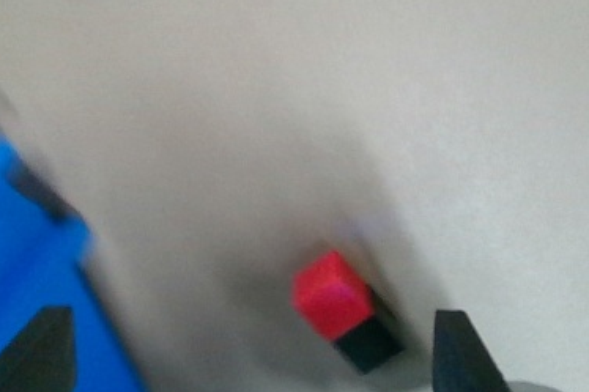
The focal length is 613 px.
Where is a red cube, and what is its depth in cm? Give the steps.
Pixel: (329, 296)
Edge pixels: (305, 266), (388, 360)
Size in the image = sqrt((388 - 305)^2 + (360 - 266)^2) = 125 px
Real size: about 7.7 cm
Depth = focal length * real size / size in the image = 613 * 7.7 / 125 = 37.8 cm
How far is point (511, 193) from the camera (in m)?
0.392
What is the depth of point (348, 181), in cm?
39.4
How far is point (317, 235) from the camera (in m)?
0.403
